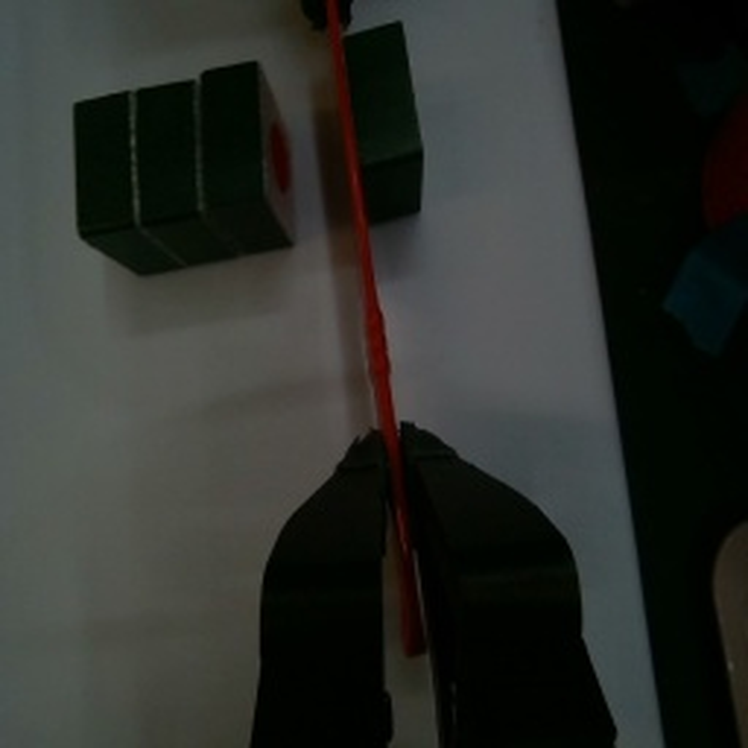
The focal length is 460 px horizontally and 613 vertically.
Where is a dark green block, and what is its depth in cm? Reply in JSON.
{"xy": [390, 150], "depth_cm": 12.4}
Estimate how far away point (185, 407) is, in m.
0.153
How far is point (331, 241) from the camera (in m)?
0.154
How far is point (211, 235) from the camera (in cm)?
13.8
